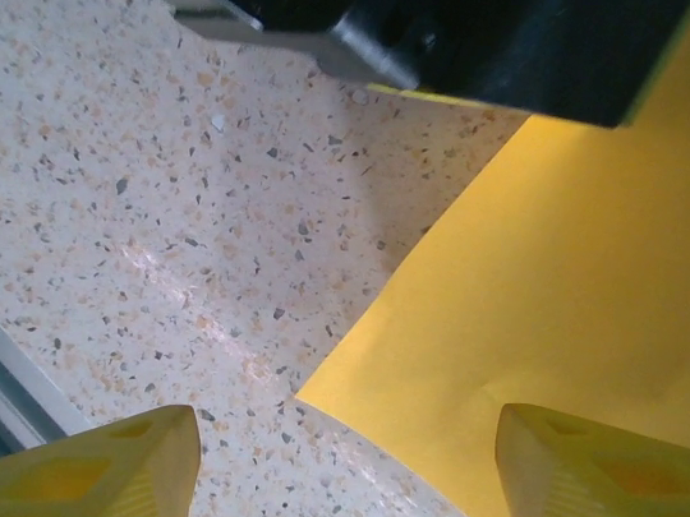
depth reading for the spot at <49, 407> (cm) ... 15.8
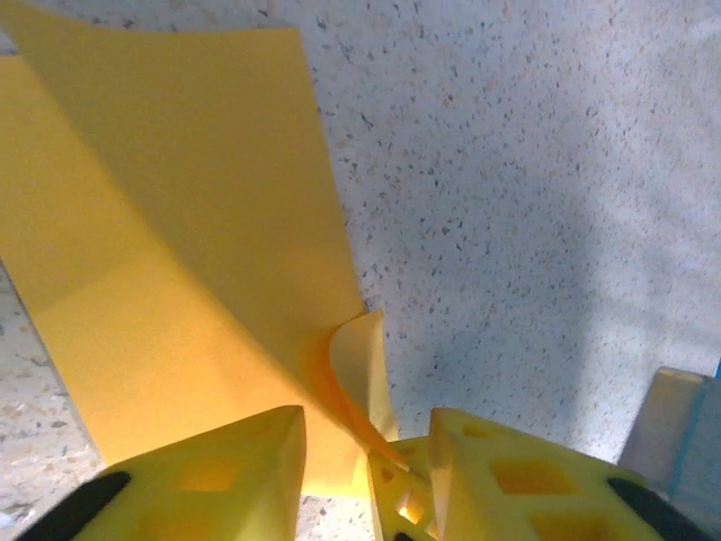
depth reading for the spot at <487, 131> (cm) ... 19.6
